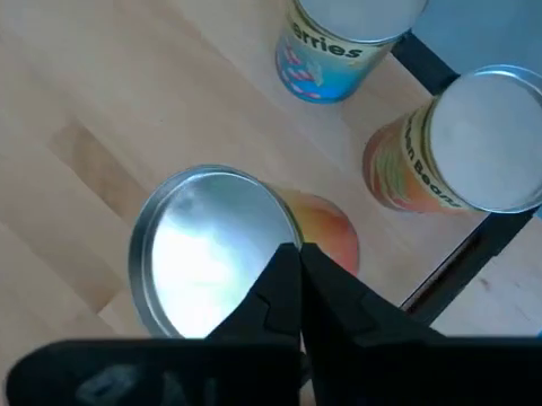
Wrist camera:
Input: How far into the scene is pixel (1, 350), counting from the camera (cm)? No need to be exact. Tell me briefly.
Output: 38 centimetres from the camera.
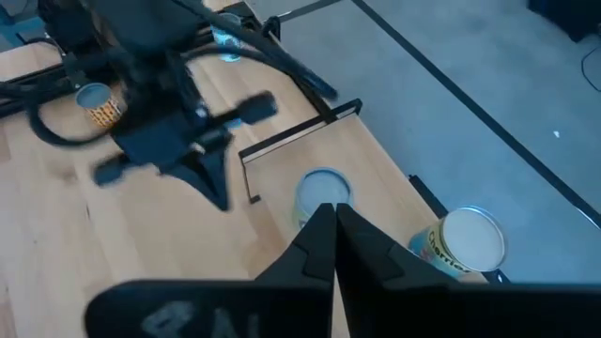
Input: How far into the scene is pixel (101, 264), counting from the camera (cm)? No need to be exact. Tell me briefly.
Output: 50 centimetres from the camera.
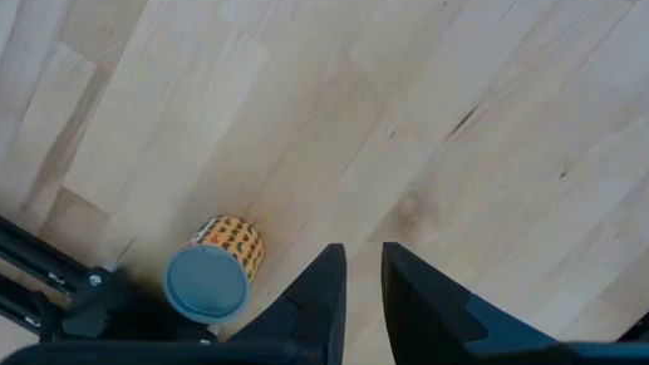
Input: How far into the scene is pixel (319, 264), counting from the camera (cm)? No need to be exact. Tell me briefly.
Output: 9 centimetres from the camera.
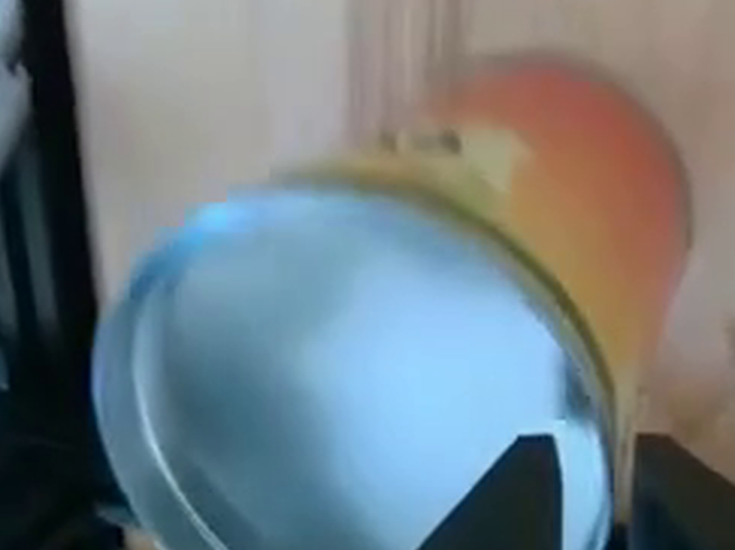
Input: How far into the scene is pixel (119, 367), counting from the camera (cm)? No need to be exact. Tell me briefly.
Output: 13 centimetres from the camera.
